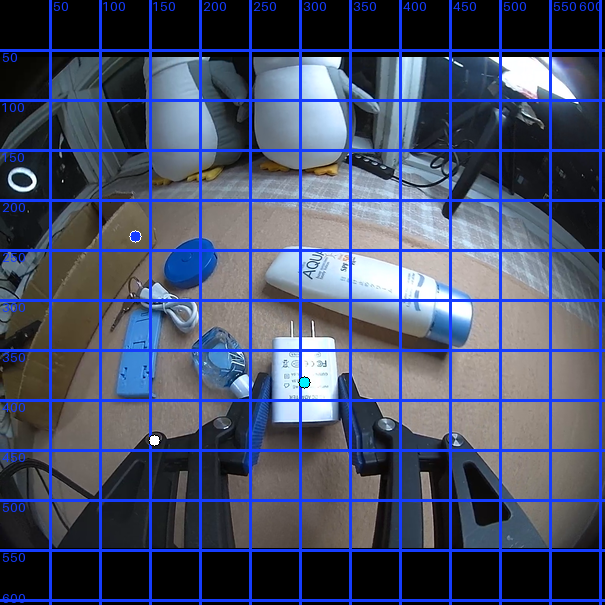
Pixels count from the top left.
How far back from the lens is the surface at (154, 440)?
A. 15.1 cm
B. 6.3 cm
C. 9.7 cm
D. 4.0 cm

B

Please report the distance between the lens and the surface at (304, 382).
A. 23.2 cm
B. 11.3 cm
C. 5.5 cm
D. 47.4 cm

B

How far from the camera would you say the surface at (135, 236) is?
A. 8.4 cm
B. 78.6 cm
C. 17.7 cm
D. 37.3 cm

C

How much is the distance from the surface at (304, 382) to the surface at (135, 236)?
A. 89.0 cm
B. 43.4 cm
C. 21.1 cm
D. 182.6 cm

C

